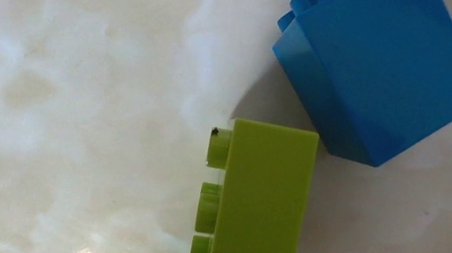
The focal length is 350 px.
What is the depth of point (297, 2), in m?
0.08
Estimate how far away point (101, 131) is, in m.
0.10
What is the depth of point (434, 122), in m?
0.08
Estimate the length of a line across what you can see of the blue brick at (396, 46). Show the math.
Physical size ~ 4.2 cm
Endpoints: (300, 99), (450, 17)
Apparent size = sqrt((450 - 300)**2 + (99 - 17)**2) = 171 px
